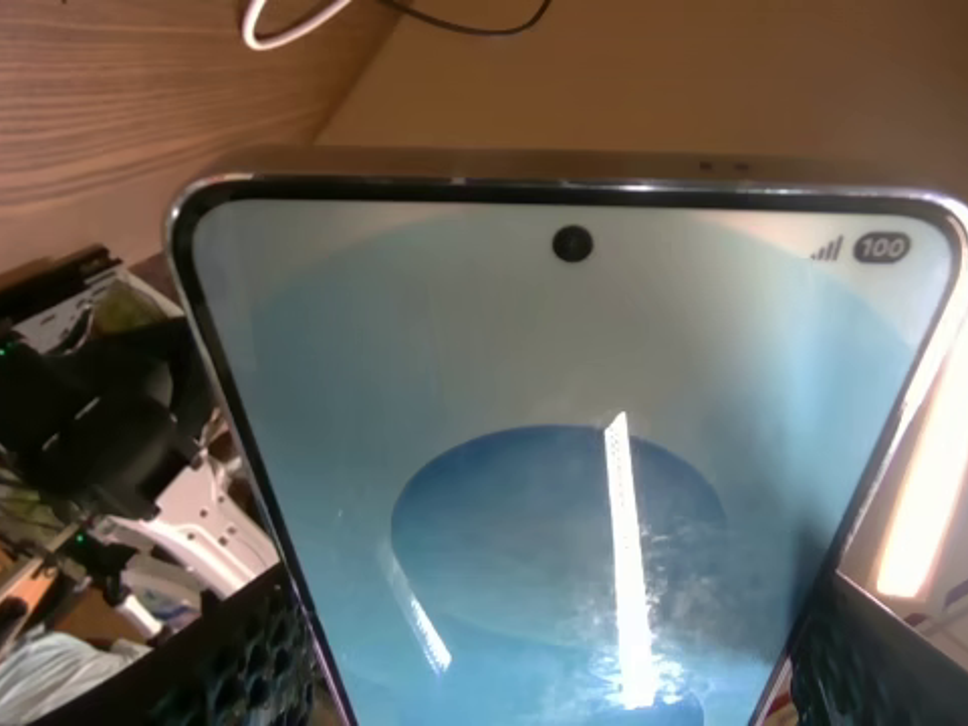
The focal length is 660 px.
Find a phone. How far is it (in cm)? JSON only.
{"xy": [575, 359], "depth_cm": 6.6}
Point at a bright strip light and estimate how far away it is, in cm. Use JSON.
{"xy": [628, 561], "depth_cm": 8.1}
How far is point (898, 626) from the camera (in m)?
0.071
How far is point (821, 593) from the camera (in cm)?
8.3
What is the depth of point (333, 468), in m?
0.074
